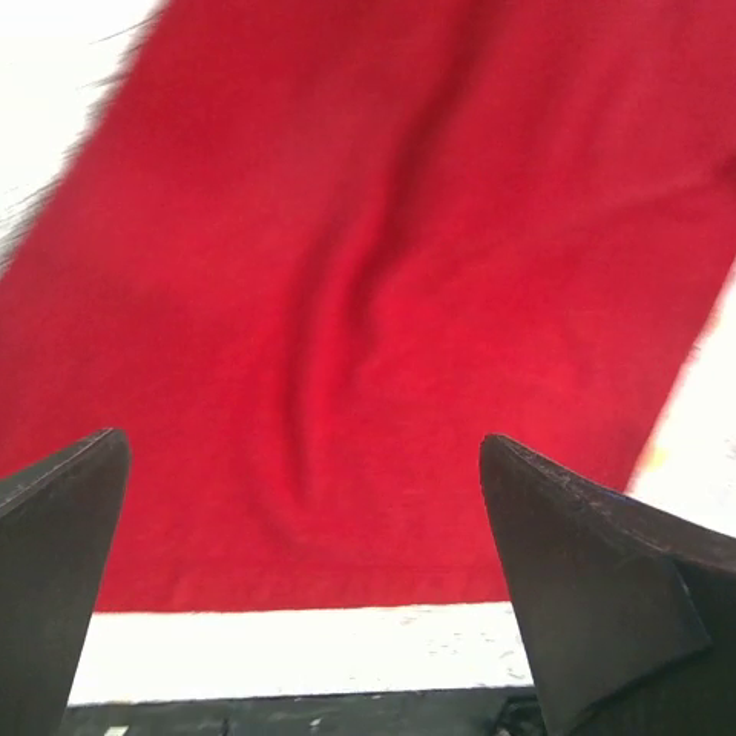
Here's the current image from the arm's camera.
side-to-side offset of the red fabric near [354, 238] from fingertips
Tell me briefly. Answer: Just about 23 mm to the right.
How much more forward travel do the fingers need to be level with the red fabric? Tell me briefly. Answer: Close to 147 mm.
